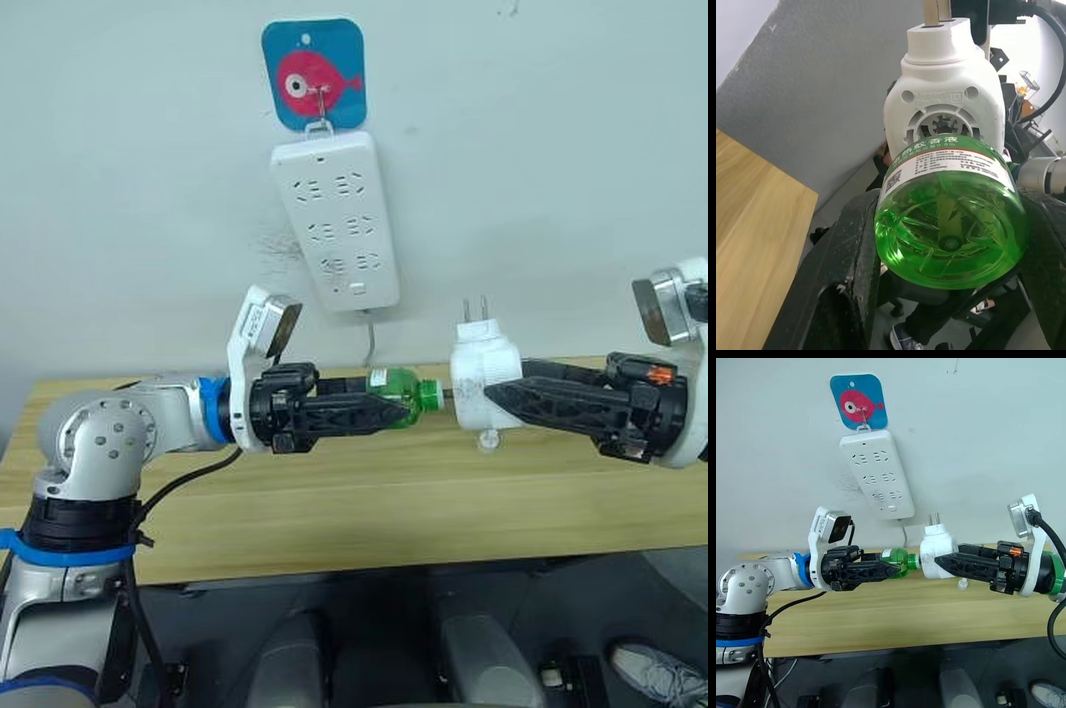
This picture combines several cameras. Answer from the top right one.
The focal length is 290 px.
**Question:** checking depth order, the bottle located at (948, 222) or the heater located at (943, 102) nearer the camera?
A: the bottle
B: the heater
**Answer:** A

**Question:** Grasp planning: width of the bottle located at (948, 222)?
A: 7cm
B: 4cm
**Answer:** B

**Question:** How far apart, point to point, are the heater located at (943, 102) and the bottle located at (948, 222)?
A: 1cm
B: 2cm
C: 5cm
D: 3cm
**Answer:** C

